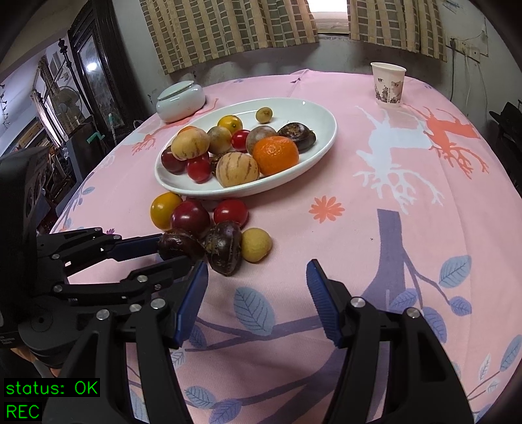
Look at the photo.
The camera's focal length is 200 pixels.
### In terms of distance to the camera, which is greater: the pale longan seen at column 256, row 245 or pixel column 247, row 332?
The pale longan seen at column 256, row 245

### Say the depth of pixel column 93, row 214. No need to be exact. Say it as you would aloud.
Eleven inches

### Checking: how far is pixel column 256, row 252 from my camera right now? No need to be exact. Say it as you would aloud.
Six inches

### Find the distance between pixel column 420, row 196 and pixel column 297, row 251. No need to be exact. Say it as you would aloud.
Six inches

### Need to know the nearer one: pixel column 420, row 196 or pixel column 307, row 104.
Pixel column 420, row 196

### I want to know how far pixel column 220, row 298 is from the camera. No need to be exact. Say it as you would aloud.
Six inches

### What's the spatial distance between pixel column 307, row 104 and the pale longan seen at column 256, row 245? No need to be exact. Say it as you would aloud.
Ten inches

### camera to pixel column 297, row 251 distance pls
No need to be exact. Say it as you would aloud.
Six inches

